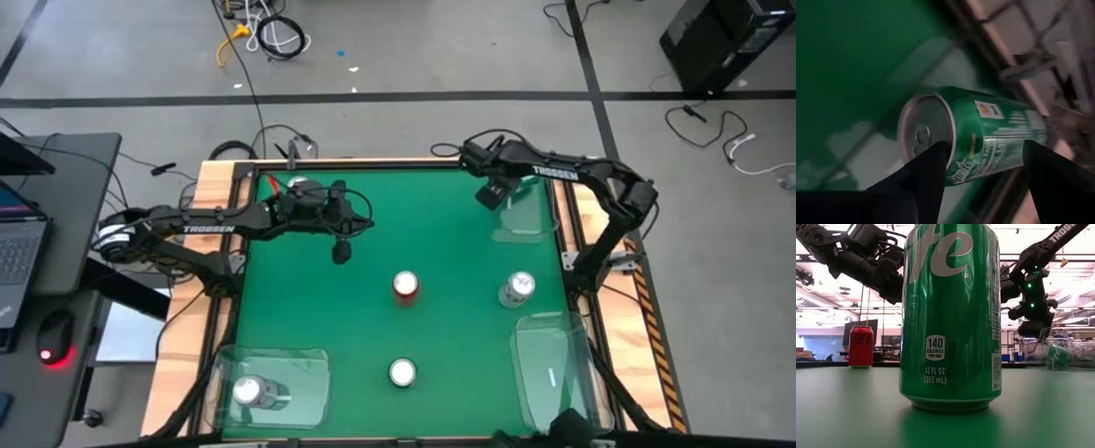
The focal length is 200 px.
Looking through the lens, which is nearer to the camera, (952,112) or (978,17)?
(952,112)

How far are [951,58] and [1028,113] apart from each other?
86 millimetres

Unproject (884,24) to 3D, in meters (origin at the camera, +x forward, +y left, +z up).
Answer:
(0.158, 0.046, 0.066)

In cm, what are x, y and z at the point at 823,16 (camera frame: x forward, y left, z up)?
(13.9, 7.9, 6.2)

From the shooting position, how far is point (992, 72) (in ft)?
0.722

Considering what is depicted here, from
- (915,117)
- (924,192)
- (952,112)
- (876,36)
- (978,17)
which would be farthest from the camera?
(978,17)

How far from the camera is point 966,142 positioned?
114 millimetres

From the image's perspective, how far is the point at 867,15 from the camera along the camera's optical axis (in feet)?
0.496

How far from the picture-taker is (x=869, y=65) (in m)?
0.158

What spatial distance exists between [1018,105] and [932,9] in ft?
0.356

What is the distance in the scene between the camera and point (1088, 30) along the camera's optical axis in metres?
1.910

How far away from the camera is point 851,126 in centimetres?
15.8

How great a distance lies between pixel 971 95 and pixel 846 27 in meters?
0.099

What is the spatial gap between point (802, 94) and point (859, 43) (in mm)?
51

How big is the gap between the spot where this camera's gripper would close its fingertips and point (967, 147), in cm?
0.9

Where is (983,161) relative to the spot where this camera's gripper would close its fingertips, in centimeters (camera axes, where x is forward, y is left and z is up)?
(1.5, -0.4, -1.1)

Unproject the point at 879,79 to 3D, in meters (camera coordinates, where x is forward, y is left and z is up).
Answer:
(0.163, 0.051, 0.025)

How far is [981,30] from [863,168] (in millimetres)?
157

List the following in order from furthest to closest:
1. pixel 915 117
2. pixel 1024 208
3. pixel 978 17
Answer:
1. pixel 1024 208
2. pixel 978 17
3. pixel 915 117

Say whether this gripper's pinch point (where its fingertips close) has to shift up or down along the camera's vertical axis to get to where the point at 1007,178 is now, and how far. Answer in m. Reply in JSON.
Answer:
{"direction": "down", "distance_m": 0.063}

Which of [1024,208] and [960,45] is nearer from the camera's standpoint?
[960,45]

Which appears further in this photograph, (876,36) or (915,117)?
(876,36)

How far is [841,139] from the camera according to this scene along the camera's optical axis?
0.513ft

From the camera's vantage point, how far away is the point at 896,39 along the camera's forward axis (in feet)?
0.537

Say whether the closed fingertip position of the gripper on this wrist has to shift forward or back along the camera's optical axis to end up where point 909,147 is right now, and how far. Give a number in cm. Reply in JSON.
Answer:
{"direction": "forward", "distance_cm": 2.7}

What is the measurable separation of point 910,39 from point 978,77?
0.263ft

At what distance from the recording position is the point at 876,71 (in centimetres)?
16.1
